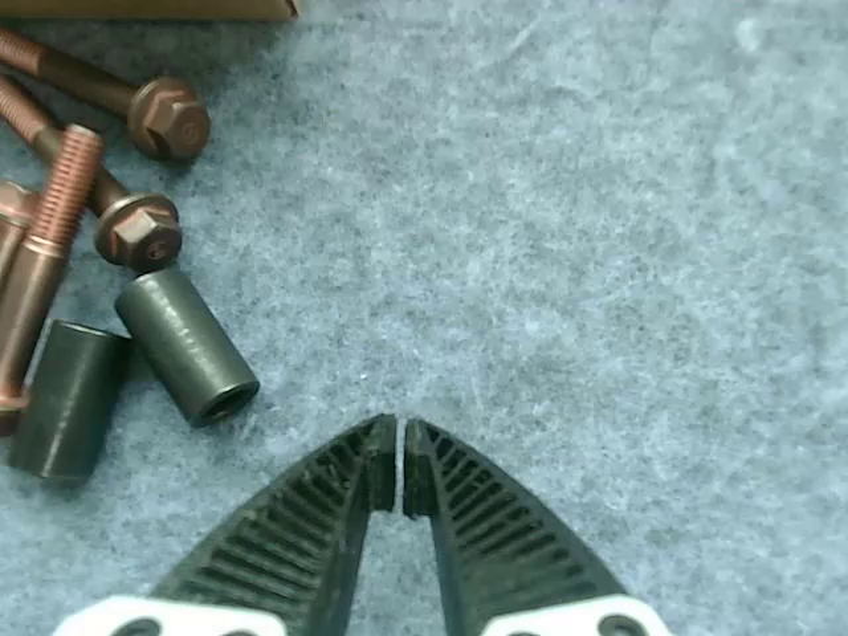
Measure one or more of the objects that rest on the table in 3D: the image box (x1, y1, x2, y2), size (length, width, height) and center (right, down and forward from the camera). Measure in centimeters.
black metal cylinder: [115, 269, 260, 427]; [3.5, 1.7, 1.6]; [-5.3, 0.6, 14.1] cm
black metal cylinder: [9, 321, 132, 484]; [3.4, 1.6, 1.5]; [-8.0, 2.0, 14.2] cm

